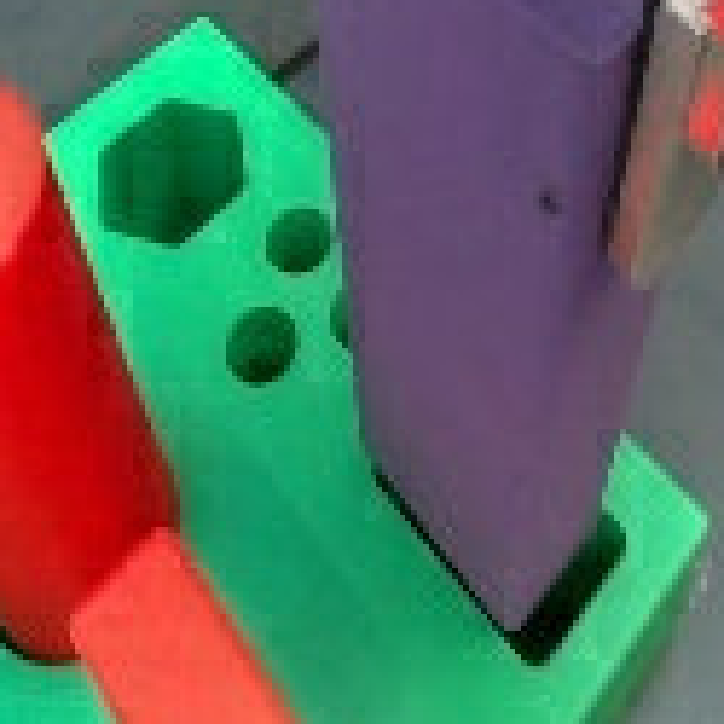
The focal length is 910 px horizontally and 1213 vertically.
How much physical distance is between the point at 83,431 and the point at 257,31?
222 millimetres

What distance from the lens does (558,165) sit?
11.9 centimetres

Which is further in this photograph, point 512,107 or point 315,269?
point 315,269

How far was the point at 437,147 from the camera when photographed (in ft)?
0.47

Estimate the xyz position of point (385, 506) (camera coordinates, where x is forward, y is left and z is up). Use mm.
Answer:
(248, -7, -29)

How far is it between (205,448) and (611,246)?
15.4cm

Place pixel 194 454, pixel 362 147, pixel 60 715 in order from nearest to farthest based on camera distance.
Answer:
pixel 362 147, pixel 60 715, pixel 194 454

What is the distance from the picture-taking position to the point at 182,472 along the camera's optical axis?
0.26 meters

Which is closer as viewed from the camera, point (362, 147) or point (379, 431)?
point (362, 147)

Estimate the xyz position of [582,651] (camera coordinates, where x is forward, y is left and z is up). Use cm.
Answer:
(22.5, -5.5, -5.3)

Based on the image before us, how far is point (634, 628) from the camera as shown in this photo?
22.6 centimetres

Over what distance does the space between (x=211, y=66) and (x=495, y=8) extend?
0.23 meters

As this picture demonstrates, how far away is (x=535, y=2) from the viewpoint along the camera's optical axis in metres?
0.11

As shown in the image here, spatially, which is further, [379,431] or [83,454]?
[379,431]

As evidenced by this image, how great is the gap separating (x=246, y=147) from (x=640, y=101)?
0.698 feet

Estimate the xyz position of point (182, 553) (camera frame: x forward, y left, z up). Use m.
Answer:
(0.193, 0.036, -0.029)

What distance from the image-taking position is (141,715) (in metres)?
0.18

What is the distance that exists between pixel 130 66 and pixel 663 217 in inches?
11.23

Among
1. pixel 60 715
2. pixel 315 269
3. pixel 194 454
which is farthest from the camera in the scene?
pixel 315 269

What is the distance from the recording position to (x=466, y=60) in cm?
12.6

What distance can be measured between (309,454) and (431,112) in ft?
0.42

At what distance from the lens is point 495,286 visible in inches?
5.92

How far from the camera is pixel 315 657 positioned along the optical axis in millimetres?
232
